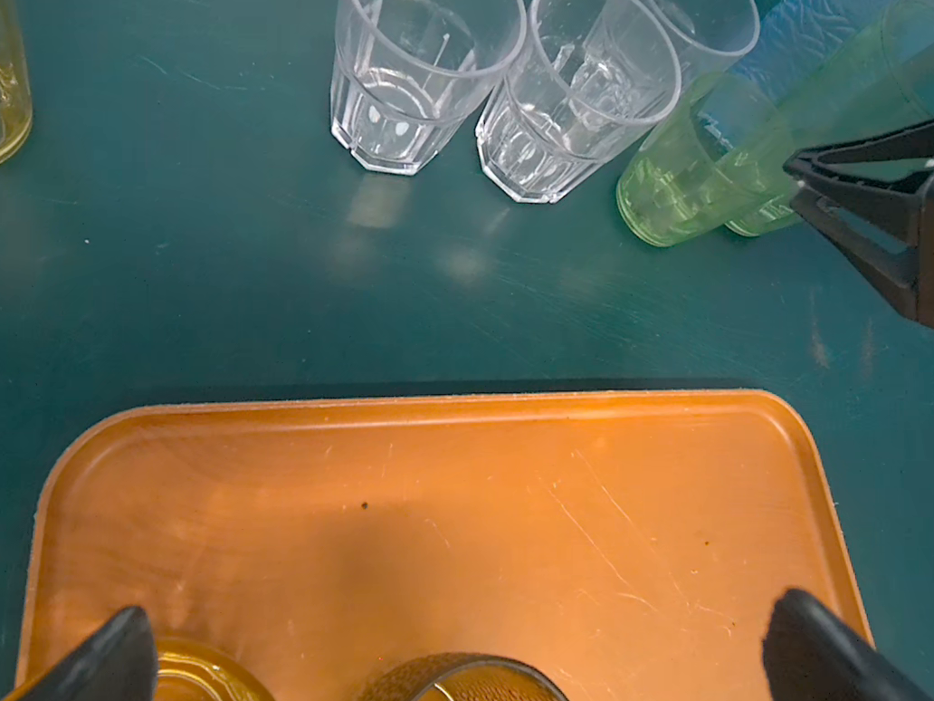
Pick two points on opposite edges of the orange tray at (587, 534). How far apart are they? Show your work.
Physical size ≈ 38.0 cm
Edges: (28, 586), (853, 574)
Size in the image = √((853 − 28)² + (586 − 574)²) = 825 px
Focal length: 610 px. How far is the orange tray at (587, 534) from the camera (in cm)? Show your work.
Distance from the camera = focal length × physical size / size in the image = 610 × 38.0 / 825 = 28.1 cm
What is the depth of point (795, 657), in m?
0.08
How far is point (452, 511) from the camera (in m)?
0.27
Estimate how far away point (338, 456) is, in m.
0.26
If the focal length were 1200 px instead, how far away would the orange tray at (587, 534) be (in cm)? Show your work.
Distance from the camera = focal length × physical size / size in the image = 1200 × 38.0 / 825 = 55.3 cm
